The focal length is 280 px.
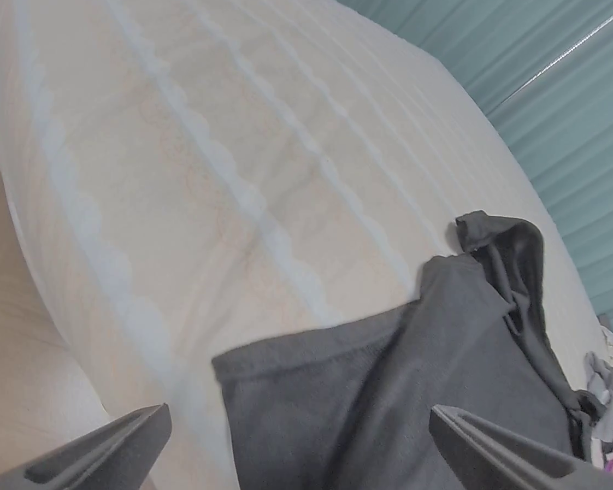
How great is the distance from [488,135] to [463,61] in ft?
2.806

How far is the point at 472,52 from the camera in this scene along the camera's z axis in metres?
1.245

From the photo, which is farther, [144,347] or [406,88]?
[406,88]

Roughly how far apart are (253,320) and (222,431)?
4.8 centimetres

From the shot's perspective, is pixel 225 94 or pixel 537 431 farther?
pixel 537 431

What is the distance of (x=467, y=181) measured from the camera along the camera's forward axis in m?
0.372

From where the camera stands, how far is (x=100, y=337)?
9.6 centimetres

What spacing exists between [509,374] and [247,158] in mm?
284

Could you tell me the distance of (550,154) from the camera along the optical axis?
3.842ft

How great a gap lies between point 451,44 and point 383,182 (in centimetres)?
167.8

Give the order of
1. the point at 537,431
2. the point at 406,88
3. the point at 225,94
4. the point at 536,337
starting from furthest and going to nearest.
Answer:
the point at 406,88, the point at 536,337, the point at 537,431, the point at 225,94

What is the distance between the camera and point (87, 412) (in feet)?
1.072

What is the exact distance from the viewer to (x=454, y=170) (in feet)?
1.181

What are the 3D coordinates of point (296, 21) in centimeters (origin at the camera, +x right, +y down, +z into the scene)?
(-1.1, -30.0, 32.7)

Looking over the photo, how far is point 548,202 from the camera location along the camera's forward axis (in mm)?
1251

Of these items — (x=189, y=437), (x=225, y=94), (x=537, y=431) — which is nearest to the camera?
(x=189, y=437)

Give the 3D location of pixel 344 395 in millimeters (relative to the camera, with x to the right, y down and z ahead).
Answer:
(17, 65, 111)

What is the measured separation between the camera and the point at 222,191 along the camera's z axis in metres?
0.141

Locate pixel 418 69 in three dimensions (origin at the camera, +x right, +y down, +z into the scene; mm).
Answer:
(274, -438, 621)

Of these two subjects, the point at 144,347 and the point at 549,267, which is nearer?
the point at 144,347

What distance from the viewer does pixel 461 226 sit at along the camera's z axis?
0.246 m

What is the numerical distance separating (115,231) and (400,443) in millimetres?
157

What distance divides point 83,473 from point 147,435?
0.031 m
